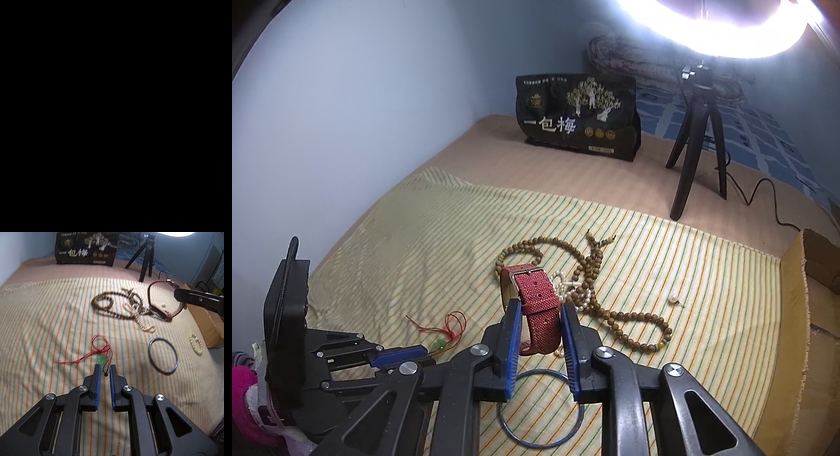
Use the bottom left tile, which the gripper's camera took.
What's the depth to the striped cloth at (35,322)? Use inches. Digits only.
6.1
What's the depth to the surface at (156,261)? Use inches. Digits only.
30.0
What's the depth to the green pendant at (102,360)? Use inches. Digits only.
5.5
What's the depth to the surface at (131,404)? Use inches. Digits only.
2.6
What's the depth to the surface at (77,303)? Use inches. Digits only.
7.7
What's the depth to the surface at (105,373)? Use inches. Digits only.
5.3
